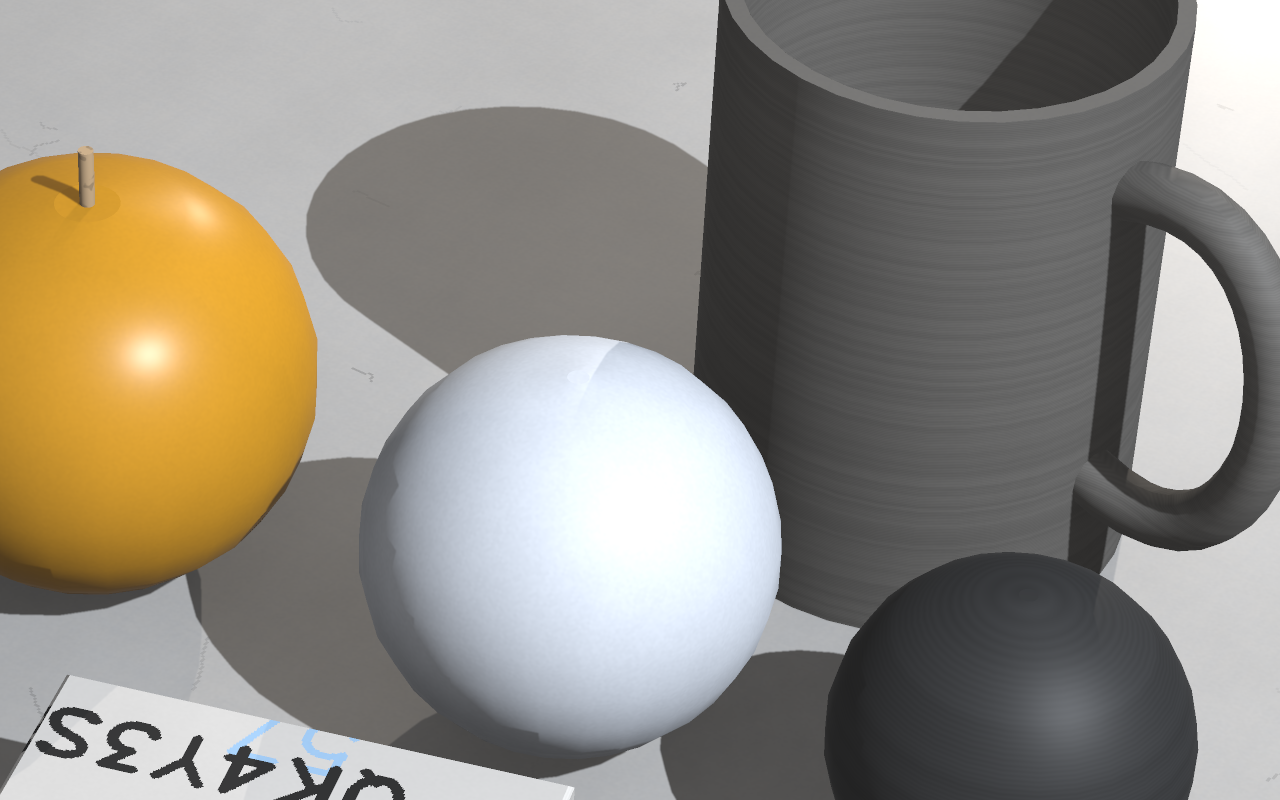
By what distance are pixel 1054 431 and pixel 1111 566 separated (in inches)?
1.76

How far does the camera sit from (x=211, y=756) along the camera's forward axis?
68.1 centimetres

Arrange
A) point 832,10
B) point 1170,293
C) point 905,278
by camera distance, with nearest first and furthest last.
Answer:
point 905,278 < point 832,10 < point 1170,293

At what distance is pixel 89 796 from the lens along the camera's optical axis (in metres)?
0.672

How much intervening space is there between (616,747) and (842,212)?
90 millimetres

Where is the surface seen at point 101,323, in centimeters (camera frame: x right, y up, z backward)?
(-8.4, 1.2, -70.9)

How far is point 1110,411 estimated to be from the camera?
743 mm

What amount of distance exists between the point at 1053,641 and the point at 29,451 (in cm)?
16.4

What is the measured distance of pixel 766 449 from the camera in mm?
744

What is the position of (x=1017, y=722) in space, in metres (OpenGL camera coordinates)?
(0.055, -0.047, -0.663)

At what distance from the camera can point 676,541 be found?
68.6 cm

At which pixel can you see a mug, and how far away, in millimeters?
[964,282], 710 millimeters

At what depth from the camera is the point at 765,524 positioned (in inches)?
27.65

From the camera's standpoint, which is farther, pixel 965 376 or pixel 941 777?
pixel 965 376

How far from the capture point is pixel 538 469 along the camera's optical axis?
2.246 ft

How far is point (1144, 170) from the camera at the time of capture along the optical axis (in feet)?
2.323

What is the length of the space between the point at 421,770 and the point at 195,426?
0.072 metres
